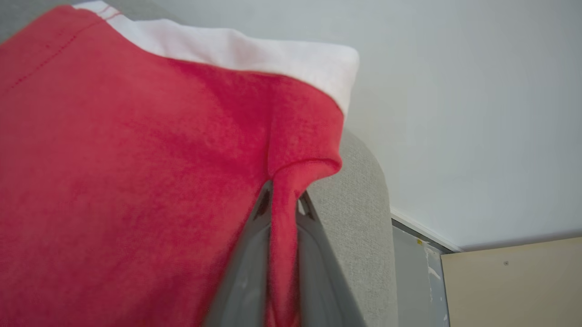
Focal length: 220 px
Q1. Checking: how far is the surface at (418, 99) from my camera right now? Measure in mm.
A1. 359 mm

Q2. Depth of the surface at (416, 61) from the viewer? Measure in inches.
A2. 12.4 in

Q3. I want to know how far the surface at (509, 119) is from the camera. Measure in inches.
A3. 14.0 in

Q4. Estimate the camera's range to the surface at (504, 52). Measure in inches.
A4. 11.2 in

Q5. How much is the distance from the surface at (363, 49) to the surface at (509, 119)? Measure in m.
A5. 0.277 m

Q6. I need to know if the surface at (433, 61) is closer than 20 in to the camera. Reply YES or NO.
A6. YES

